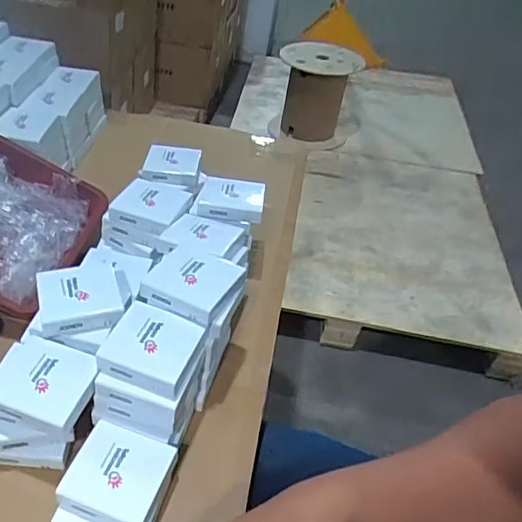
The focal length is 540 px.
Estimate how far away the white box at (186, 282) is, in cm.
57.6
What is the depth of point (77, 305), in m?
0.568
